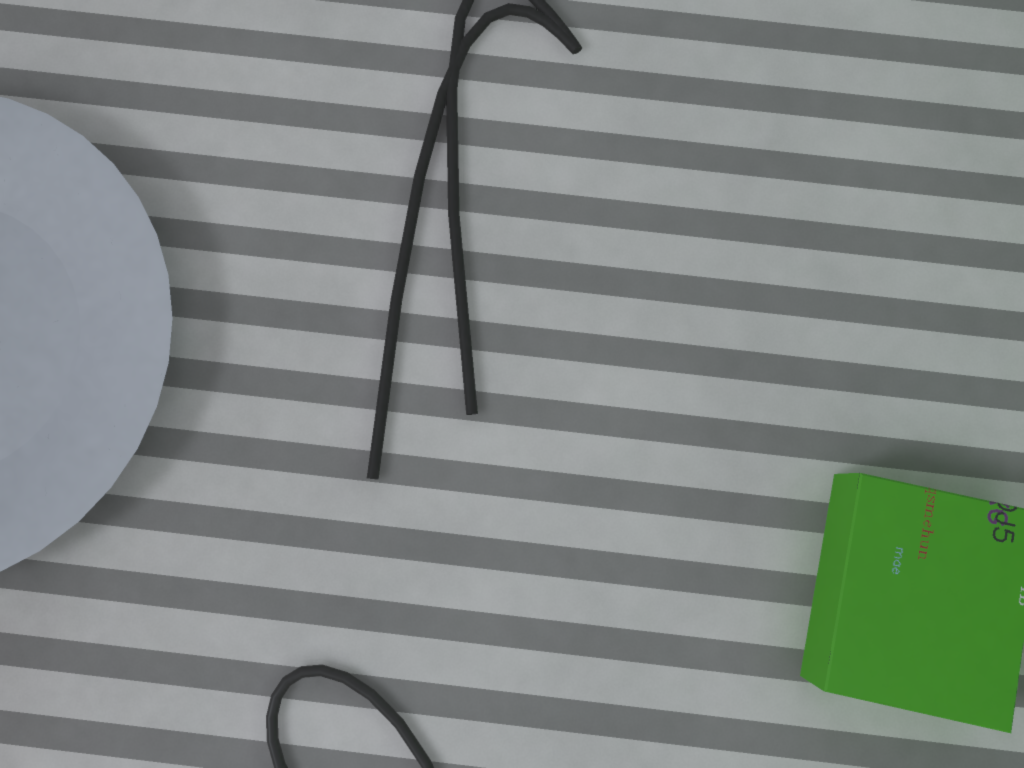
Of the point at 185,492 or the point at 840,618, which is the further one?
the point at 185,492

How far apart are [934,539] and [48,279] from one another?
1.253 ft

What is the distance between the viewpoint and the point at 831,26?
0.38 m

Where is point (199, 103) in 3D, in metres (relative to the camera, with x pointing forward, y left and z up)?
(0.374, 0.141, 0.126)

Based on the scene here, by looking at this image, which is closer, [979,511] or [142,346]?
[979,511]

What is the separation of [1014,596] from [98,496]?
1.187 ft

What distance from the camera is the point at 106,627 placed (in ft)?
1.13

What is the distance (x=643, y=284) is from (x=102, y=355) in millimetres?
233

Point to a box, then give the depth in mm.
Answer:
[919,601], 319 mm

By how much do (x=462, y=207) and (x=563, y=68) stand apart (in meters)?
0.08

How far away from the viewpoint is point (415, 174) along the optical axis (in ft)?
1.20

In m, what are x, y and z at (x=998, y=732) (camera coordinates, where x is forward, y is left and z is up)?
(0.340, -0.199, -0.143)

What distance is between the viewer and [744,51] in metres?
0.38

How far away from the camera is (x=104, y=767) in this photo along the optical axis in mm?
339

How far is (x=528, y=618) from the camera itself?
34.6 centimetres

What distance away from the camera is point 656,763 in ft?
1.11

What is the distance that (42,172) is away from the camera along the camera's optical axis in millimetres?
357

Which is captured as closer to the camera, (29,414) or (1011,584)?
(1011,584)
